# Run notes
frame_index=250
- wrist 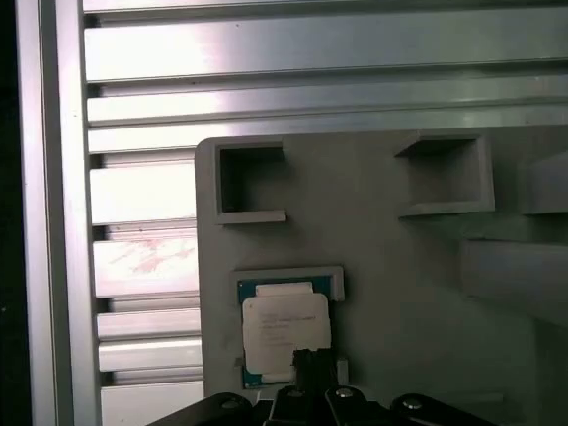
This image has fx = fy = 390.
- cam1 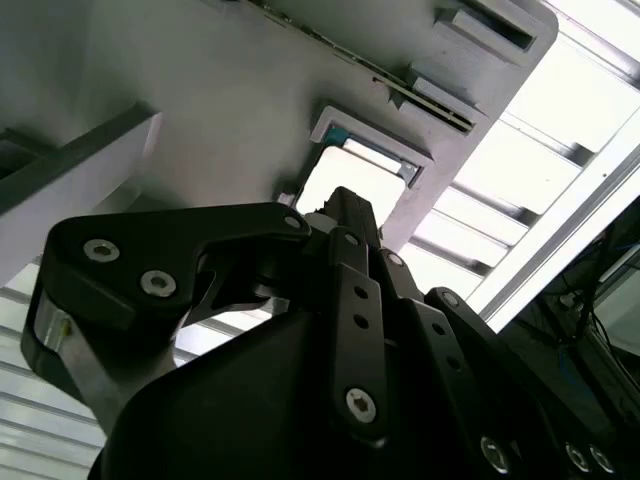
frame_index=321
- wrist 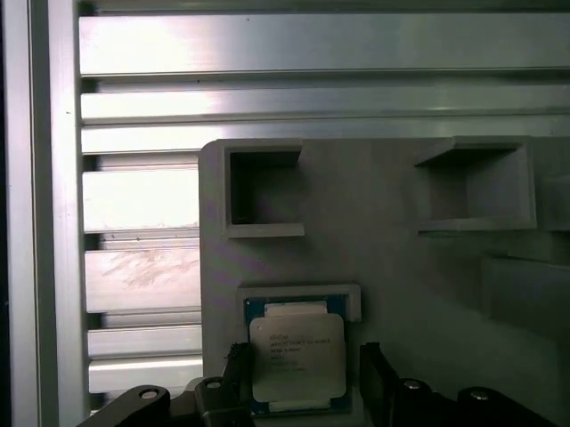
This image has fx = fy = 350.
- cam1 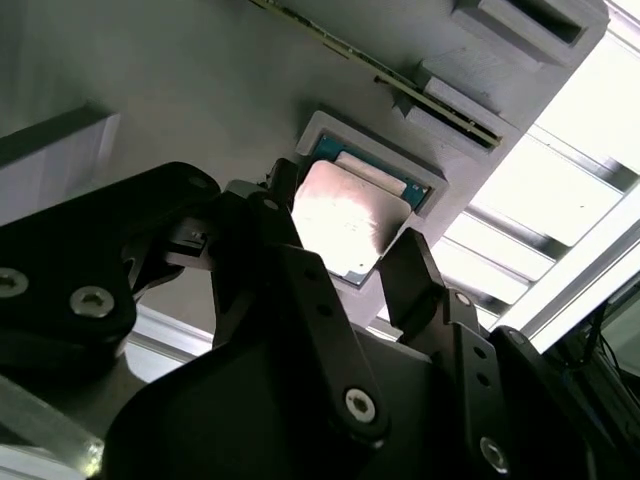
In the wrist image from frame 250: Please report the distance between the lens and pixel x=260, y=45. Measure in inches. 8.7 inches.
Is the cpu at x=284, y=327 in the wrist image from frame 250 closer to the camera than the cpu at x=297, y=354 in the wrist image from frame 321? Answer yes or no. No.
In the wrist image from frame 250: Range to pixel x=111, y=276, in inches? 8.5 inches.
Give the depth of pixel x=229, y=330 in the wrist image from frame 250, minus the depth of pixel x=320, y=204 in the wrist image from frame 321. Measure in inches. 1.3 inches.
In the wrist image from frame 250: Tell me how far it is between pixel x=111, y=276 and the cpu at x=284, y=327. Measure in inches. 4.0 inches.
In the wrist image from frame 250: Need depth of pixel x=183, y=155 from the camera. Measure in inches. 8.6 inches.
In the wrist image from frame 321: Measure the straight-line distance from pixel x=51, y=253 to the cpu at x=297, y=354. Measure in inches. 5.2 inches.
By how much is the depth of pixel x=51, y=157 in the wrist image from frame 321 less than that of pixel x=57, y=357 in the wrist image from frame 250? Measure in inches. 1.4 inches.
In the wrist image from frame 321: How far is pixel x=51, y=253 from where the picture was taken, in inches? 6.9 inches.
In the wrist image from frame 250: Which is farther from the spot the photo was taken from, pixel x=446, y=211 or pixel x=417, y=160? Pixel x=417, y=160.
